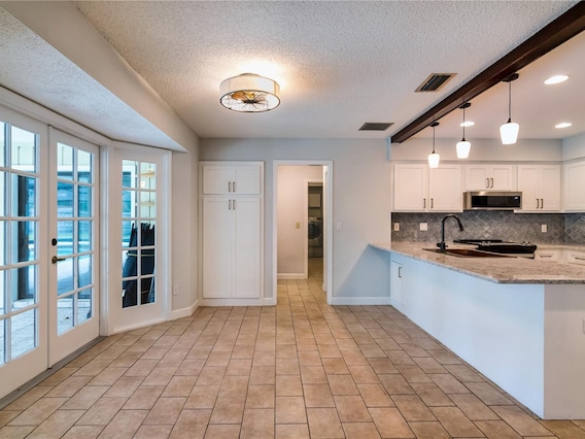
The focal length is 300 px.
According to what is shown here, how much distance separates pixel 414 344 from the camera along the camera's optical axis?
310 centimetres

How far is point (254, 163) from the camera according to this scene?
14.6ft

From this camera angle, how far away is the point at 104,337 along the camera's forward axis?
3248 mm

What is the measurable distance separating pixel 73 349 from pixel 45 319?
0.51m

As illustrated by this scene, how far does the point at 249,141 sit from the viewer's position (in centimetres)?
450

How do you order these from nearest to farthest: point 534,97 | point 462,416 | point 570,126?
point 462,416 < point 534,97 < point 570,126

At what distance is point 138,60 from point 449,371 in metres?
3.49

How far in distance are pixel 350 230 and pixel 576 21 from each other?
10.5 feet

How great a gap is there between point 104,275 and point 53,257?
2.40 feet

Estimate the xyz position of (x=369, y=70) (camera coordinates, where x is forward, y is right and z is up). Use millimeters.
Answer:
(2436, 612, 1190)

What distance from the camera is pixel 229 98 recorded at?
97.8 inches

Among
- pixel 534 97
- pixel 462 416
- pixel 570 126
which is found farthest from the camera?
pixel 570 126

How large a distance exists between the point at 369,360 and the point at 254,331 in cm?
132

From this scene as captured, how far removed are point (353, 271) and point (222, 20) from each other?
367cm

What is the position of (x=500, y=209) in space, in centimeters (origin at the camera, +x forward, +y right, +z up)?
(444, 300, 14)

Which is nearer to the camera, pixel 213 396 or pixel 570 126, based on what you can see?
pixel 213 396

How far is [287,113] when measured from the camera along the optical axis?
3.45 m

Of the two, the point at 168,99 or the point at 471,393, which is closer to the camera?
the point at 471,393

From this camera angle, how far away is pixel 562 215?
4.85m

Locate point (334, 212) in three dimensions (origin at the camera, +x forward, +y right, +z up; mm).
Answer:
(4579, 626, 102)

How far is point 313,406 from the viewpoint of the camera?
2061 millimetres

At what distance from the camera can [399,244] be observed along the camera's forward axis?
4354 mm

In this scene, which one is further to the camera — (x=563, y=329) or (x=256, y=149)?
(x=256, y=149)
